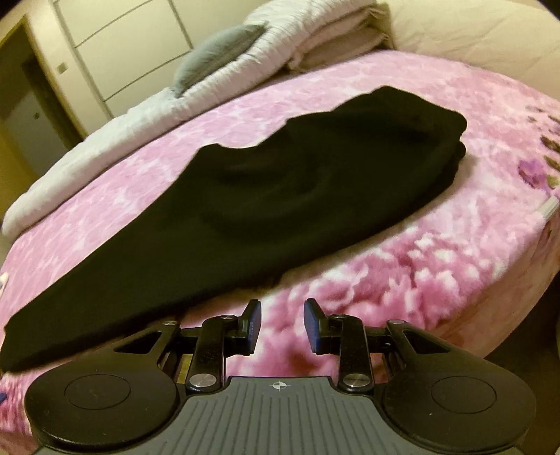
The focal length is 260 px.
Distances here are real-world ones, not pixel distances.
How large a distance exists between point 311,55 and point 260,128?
476 mm

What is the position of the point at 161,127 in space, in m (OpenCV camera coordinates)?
(-0.369, -0.358, 0.697)

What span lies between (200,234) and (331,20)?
0.834 meters

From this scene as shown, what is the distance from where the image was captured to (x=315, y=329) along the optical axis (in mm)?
94

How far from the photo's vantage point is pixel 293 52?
67.1 cm

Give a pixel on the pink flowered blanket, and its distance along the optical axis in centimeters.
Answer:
(420,266), 18.4 centimeters

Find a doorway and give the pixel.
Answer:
[24, 105]

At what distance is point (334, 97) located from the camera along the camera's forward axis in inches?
19.62

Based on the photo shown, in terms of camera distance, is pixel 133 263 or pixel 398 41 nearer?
pixel 133 263

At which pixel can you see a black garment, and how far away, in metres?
(280, 182), 0.282 metres

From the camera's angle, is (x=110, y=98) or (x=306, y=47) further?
(x=110, y=98)

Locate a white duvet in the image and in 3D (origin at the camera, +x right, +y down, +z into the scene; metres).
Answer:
(115, 129), at (-0.582, -0.400, 0.728)

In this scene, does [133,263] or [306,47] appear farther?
[306,47]

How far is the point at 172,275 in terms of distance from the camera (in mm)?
245

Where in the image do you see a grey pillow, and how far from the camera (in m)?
(217,56), 0.665 m

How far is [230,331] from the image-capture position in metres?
0.088

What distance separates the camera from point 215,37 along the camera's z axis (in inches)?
26.71

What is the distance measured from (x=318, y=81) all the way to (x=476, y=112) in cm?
45.0

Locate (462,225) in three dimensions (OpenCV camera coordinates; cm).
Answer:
(16.2, -1.6, 19.2)

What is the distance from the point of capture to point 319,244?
0.693ft

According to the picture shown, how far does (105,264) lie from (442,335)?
0.397 metres

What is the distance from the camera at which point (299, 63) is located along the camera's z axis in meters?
0.706
